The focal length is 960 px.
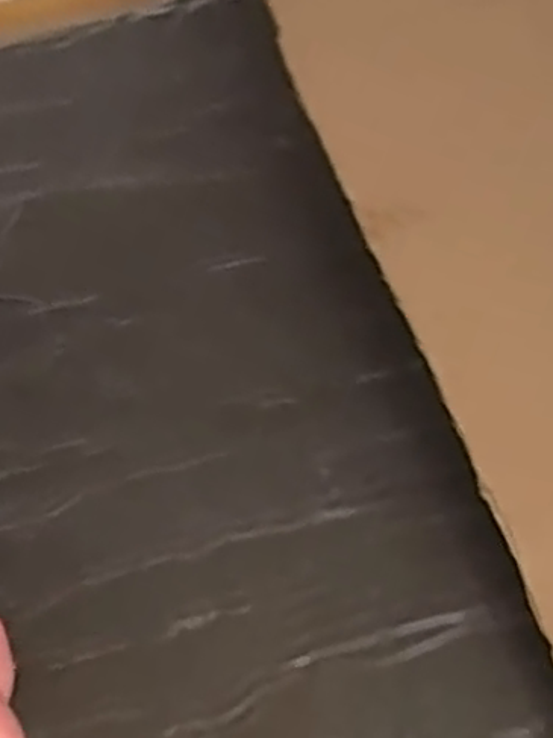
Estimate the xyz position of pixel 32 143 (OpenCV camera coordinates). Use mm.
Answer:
(-130, -119, 582)

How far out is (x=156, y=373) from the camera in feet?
1.469

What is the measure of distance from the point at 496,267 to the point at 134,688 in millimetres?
220

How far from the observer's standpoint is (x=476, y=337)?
0.387m

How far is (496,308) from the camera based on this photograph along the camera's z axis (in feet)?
1.290

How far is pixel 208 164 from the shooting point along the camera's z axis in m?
0.543

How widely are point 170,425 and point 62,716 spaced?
13.5 centimetres

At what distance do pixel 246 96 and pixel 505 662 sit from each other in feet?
1.192

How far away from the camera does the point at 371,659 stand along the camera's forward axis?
0.333 meters

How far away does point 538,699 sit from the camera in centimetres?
31.0

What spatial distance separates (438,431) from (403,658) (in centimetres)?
10.1

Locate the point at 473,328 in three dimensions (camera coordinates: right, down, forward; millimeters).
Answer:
(80, -16, 390)

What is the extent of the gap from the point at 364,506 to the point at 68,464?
12.6cm

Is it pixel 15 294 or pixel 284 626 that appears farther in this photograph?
pixel 15 294

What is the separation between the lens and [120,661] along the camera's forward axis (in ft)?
1.134

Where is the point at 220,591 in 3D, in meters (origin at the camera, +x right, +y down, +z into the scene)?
(-0.021, 0.084, 0.363)

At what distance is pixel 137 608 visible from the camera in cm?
36.0

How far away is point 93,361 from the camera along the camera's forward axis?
1.504 feet

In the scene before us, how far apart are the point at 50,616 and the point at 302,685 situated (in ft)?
0.322
